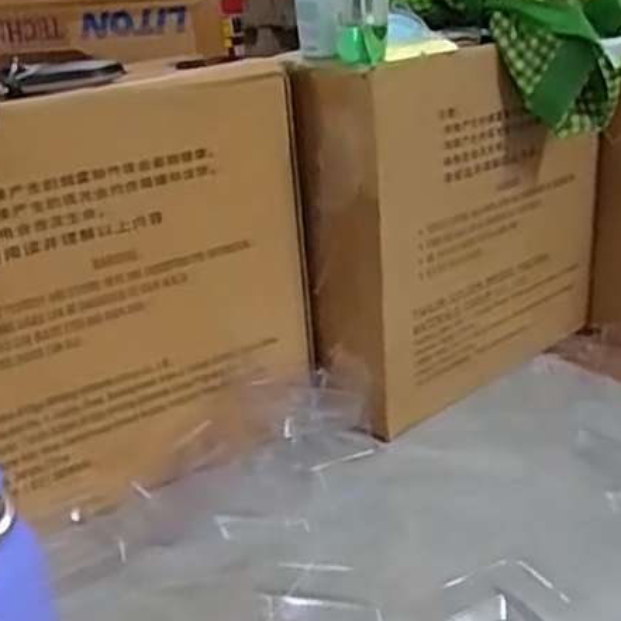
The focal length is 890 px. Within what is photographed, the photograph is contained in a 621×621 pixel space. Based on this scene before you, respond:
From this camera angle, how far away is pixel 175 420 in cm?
62.7

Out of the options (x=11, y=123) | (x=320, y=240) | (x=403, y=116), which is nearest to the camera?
(x=11, y=123)

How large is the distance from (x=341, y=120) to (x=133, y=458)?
27.0 centimetres

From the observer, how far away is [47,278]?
555mm

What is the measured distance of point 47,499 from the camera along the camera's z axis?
0.59 meters

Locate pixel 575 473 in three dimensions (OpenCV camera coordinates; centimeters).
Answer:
(18.2, 11.2, 61.7)

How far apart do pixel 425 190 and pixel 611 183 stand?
233 mm

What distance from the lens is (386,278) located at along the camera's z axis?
629 mm

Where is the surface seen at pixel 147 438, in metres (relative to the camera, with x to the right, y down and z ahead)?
(-0.111, 0.087, 0.620)

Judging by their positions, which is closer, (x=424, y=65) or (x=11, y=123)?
(x=11, y=123)

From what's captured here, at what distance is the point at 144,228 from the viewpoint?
584 mm

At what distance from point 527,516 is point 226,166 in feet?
0.99

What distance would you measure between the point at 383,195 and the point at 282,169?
0.08 m

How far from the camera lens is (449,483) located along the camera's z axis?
0.62m

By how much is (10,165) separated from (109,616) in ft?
0.87

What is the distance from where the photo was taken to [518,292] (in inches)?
29.46

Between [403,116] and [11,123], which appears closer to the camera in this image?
[11,123]

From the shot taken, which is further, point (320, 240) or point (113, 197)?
point (320, 240)

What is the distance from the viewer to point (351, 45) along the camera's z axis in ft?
1.96

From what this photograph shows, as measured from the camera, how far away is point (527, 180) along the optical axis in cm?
71.0

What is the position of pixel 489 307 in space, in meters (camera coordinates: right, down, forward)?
(0.146, -0.003, 0.724)

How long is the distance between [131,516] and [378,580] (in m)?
0.18

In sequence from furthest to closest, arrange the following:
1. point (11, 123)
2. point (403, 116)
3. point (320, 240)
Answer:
point (320, 240), point (403, 116), point (11, 123)
